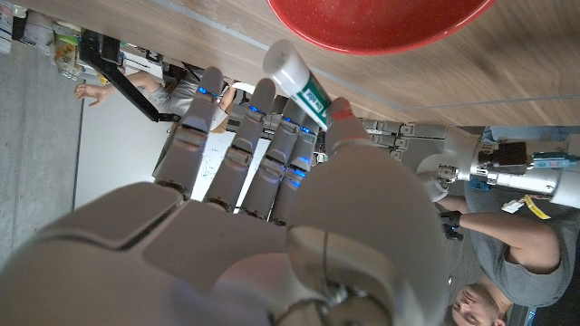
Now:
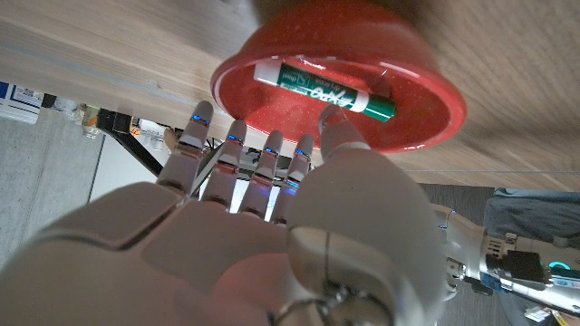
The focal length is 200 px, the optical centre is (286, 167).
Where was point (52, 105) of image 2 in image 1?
[22, 36]
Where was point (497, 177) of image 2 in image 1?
[487, 110]
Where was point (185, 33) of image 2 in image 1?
out of view
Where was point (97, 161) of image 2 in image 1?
[81, 110]
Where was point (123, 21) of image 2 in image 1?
out of view
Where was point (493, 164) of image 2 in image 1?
[488, 91]
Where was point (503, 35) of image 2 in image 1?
out of view
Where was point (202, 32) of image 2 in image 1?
out of view
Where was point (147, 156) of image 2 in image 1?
[138, 96]
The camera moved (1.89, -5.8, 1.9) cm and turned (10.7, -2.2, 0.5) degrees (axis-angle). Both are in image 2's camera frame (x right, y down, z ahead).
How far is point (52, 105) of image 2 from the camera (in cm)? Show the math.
In image 1: (22, 36)
Lens distortion: small, but non-square pixels can throw off triangulation
Estimated depth ~ 90.0 cm
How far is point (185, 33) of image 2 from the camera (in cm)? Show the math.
In image 1: out of view, so can't triangulate
Estimated depth ~ 16.5 cm
